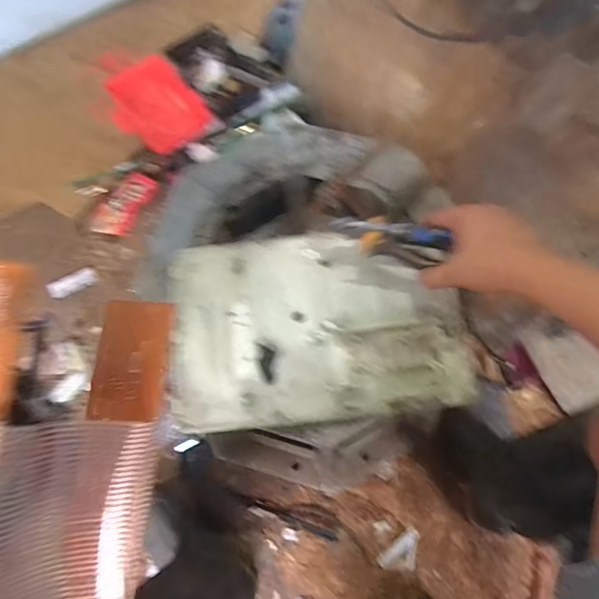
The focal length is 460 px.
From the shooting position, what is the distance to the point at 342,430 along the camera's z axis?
49.2cm

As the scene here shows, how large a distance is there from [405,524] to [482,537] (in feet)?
0.40

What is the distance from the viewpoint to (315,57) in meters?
0.94

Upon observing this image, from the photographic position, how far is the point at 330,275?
54.0 cm

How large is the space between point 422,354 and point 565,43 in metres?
0.45

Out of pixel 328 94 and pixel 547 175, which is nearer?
pixel 547 175

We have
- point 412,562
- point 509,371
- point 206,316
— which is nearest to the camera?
point 206,316

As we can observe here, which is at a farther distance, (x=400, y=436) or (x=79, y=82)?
(x=79, y=82)

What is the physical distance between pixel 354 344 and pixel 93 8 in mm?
1183

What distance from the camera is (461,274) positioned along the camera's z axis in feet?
1.43

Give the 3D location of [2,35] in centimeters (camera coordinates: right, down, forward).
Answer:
(-70.6, -62.9, 110.5)

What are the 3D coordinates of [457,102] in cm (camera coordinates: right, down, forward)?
(25.4, -31.6, 74.5)

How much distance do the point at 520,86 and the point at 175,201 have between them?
0.51 meters

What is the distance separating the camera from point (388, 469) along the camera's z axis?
0.81 m

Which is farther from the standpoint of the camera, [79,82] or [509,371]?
[79,82]

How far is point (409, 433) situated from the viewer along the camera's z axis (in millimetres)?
829

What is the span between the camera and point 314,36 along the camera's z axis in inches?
35.71

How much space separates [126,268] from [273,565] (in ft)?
2.08

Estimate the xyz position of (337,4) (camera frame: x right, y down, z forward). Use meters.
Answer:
(0.067, -0.520, 0.817)

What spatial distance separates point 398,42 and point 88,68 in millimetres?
770

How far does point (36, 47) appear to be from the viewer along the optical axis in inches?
44.69

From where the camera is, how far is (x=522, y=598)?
746 mm

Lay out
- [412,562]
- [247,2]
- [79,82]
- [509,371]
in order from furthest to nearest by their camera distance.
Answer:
[247,2]
[79,82]
[509,371]
[412,562]
